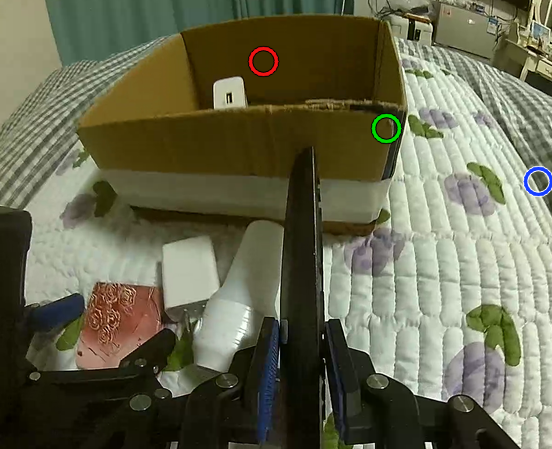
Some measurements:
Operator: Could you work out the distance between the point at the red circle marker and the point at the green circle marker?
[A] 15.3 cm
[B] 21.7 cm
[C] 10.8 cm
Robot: B
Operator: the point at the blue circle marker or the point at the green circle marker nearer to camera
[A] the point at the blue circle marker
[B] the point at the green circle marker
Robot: B
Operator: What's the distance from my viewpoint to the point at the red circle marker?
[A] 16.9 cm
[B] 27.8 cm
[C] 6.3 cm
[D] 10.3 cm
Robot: B
